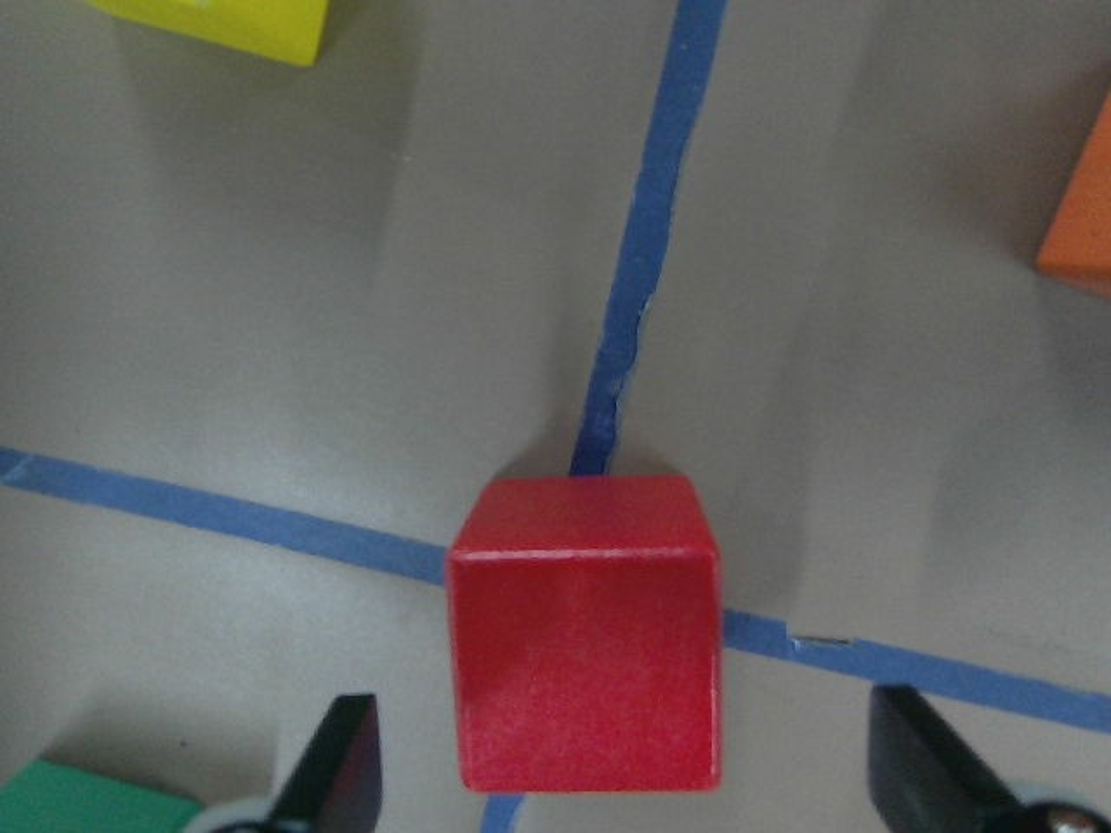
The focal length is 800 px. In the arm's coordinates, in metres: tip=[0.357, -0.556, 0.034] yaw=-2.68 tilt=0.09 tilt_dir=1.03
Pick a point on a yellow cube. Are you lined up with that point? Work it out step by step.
Yellow cube: pixel (280, 30)
Spot straight below the gripper: (620, 712)
Gap right in the picture ~ -0.066 m
Gap up in the picture ~ 0.135 m
Picture right, in the arm's axes = (cos(yaw), sin(yaw)) = (cos(-2.68), sin(-2.68)) = (-0.895, -0.445)
Picture up, in the arm's axes = (-sin(yaw), cos(yaw)) = (0.445, -0.895)
Move = gap right * picture right + gap up * picture up = -0.066 * (-0.895, -0.445) + 0.135 * (0.445, -0.895) = (0.119, -0.091) m
Goal = tip + move = (0.357, -0.556) + (0.119, -0.091) = (0.476, -0.647) m
Distance to move = sqrt(0.119**2 + (-0.091)**2) = 0.150 m
Lined up (within 0.02 m)? 0.150 >= 0.02, so no
